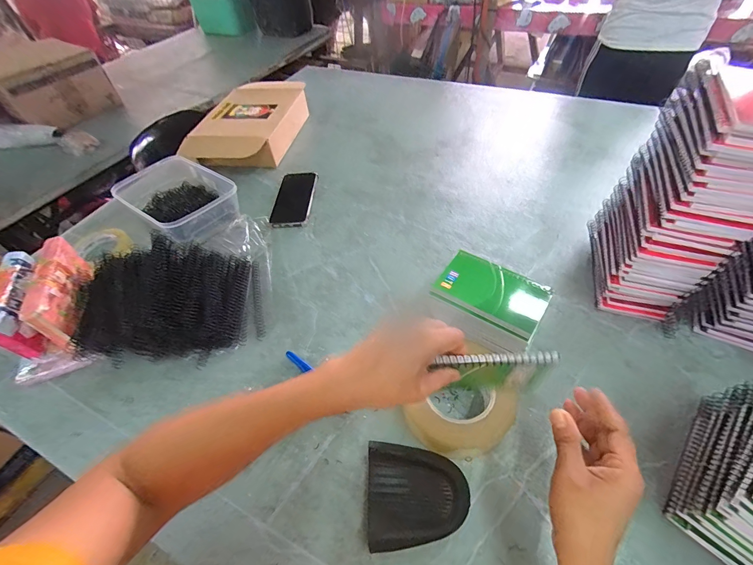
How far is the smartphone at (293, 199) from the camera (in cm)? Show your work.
Edges: (303, 172), (285, 226)
True span across the line of sight ≈ 11.7 cm
Apparent span = √((303 − 285)² + (226 − 172)²) = 57 px
Focal length ≈ 340 px
Distance = focal length × true span / apparent span = 340 × 11.7 / 57 = 69.8 cm
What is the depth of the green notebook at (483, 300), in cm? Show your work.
Edges: (432, 283), (535, 330)
True span across the line of sight ≈ 14.5 cm
Apparent span = √((535 − 432)² + (330 − 283)²) = 113 px
Distance = focal length × true span / apparent span = 340 × 14.5 / 113 = 43.6 cm
